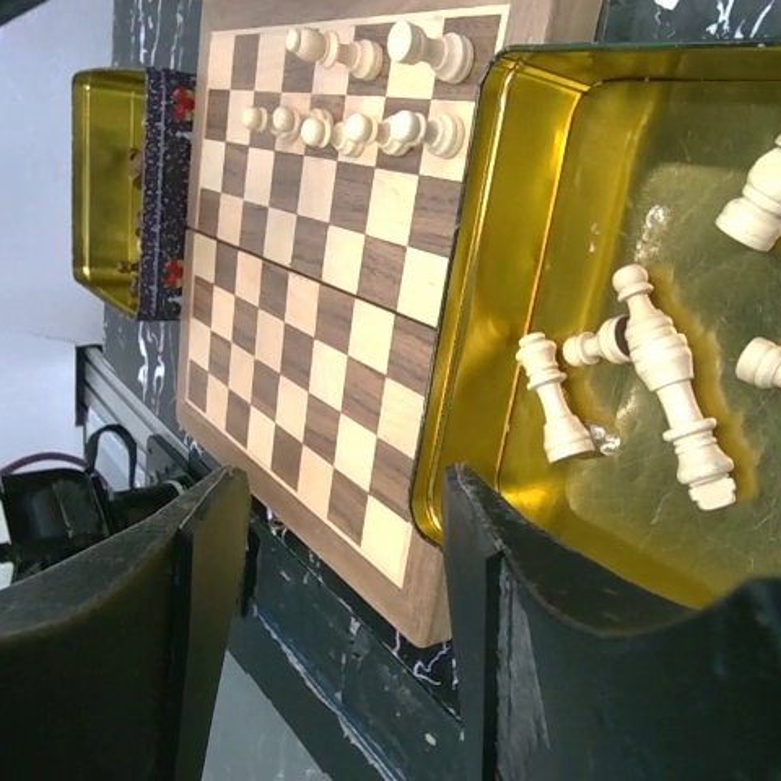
- Depth to the gold tray at 622,134, please.
- 239mm.
- Is the gripper's aim off the gold tray at 622,134 by no more than 50mm? (yes/no)
- No.
- Is the board at 326,228 less than 500mm from the gripper's fingertips? (yes/no)
- Yes.
